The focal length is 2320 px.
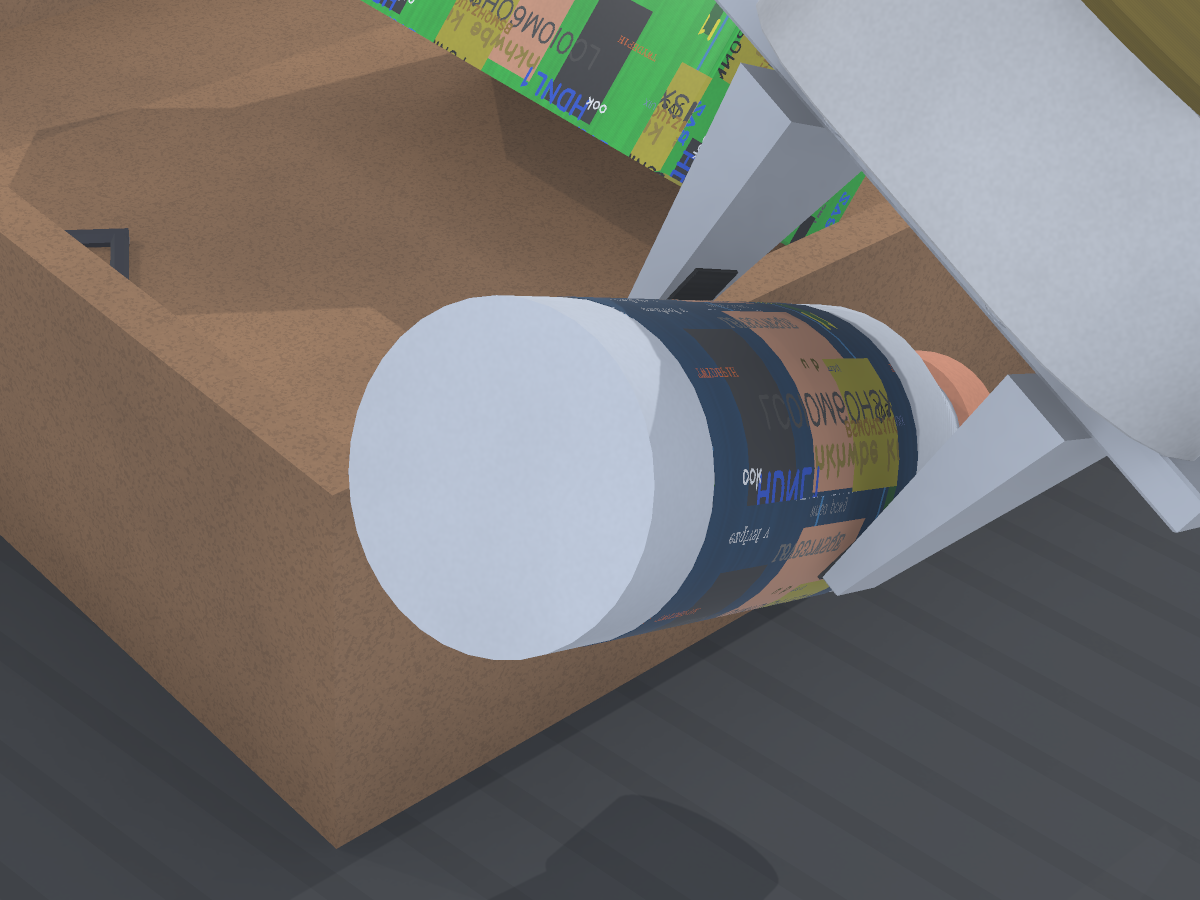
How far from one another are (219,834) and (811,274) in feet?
0.459

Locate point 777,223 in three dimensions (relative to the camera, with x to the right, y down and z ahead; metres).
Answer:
(0.026, -0.033, 0.341)

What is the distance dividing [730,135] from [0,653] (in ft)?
0.601

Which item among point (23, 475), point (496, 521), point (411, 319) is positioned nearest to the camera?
point (496, 521)

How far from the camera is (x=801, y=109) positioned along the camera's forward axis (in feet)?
1.055

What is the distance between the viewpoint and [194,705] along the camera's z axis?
1.354ft

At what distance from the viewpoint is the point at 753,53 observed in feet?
1.615

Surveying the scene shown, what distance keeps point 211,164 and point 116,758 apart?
0.671 ft

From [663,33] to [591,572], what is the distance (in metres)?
0.242

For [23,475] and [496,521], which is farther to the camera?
[23,475]

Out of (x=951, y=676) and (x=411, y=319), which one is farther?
(x=411, y=319)

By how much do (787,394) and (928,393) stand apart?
4.7 centimetres

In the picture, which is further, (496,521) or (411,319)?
(411,319)

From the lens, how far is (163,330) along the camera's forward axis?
1.244 feet

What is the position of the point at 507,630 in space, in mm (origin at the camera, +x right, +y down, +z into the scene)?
(-11, 22, 283)

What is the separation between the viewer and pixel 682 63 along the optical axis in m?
0.491

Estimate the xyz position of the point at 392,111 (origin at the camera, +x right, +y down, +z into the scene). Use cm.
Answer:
(-5.3, -8.7, 59.5)

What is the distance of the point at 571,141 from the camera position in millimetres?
587

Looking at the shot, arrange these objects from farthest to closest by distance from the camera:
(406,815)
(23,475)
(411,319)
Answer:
(411,319) > (23,475) > (406,815)

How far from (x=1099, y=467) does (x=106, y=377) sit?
21.5cm

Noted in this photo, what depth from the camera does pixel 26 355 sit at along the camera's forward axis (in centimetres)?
41.1

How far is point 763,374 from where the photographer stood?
30.4cm

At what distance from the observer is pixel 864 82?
0.299m
